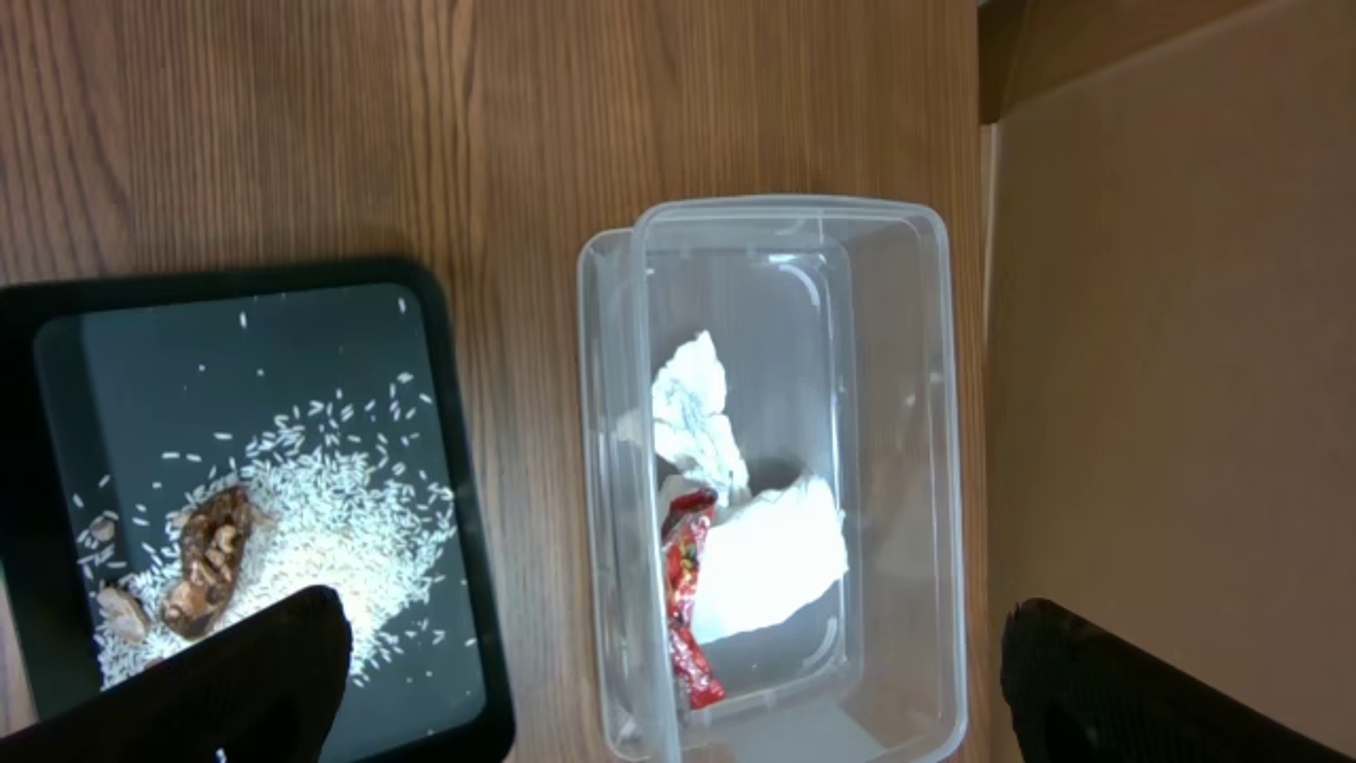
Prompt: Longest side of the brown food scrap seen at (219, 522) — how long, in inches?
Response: about 2.8 in

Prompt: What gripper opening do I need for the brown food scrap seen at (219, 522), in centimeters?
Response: about 2.7 cm

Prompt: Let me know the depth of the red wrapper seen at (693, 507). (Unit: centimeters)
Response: about 37.9 cm

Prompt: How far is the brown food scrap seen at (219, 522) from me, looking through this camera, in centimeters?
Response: about 32.0 cm

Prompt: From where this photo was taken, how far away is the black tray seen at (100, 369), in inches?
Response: about 12.4 in

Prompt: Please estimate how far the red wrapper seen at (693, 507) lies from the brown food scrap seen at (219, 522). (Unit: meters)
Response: about 0.231 m

